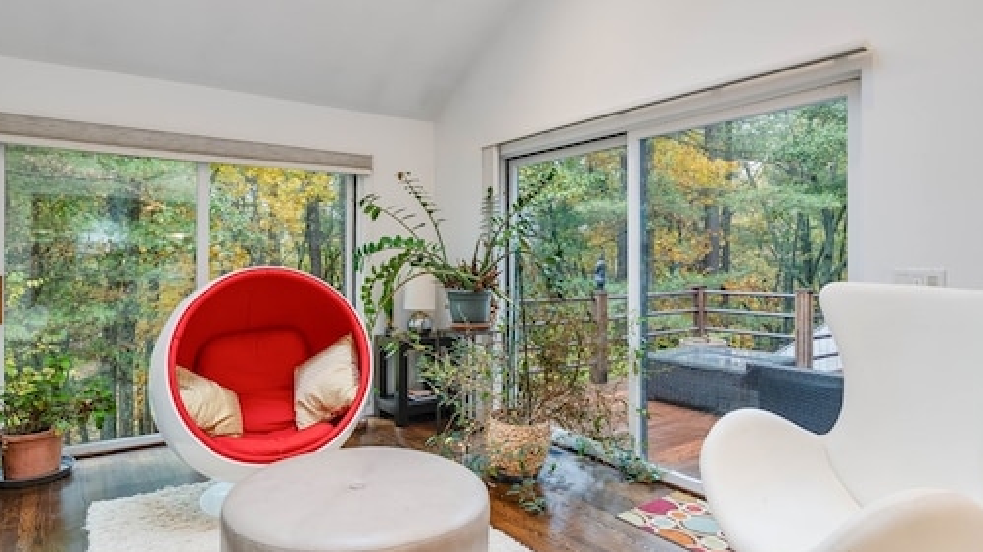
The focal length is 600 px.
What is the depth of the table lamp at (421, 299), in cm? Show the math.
Opposite edges: (424, 276), (422, 329)
Real span ≈ 37.3 cm
Span in the image = √((424 − 422)² + (329 − 276)²) = 53 px
Distance = focal length × real span ÷ span in the image = 600 × 37.3 ÷ 53 = 422.3 cm
